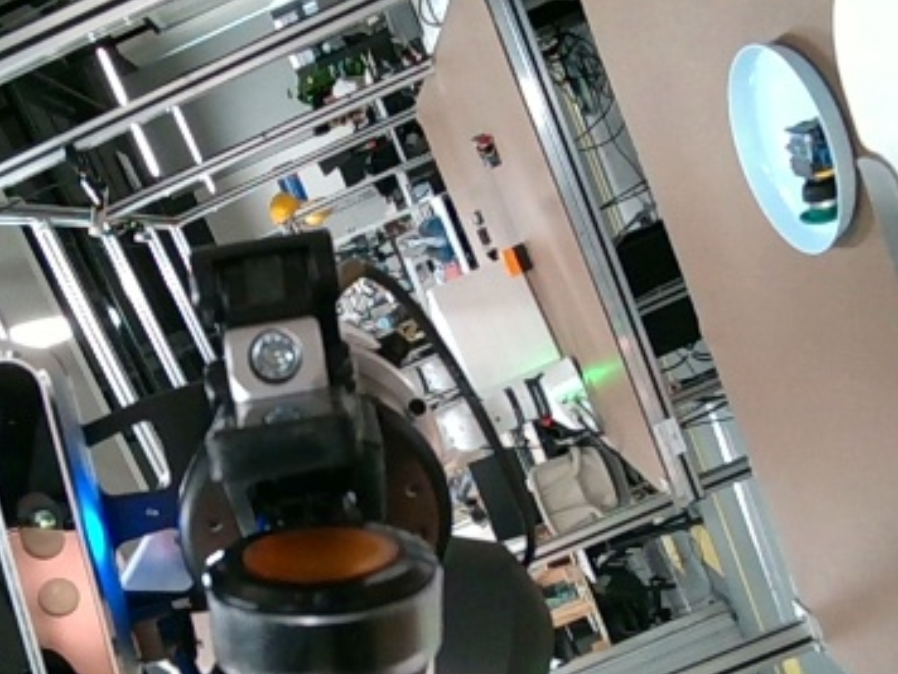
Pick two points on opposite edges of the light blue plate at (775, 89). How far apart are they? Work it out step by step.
Actual span ≈ 17.3 cm
Edges: (765, 46), (823, 250)
Span in the image = √((823 − 765)² + (250 − 46)²) = 212 px
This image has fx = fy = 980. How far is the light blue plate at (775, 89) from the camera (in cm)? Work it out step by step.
Depth = focal length × actual span / span in the image = 980 × 17.3 / 212 = 80.0 cm
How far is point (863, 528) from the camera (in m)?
1.053
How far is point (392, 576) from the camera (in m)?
0.146
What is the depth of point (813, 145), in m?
0.767
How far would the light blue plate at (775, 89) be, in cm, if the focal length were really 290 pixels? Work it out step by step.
Depth = focal length × actual span / span in the image = 290 × 17.3 / 212 = 23.7 cm
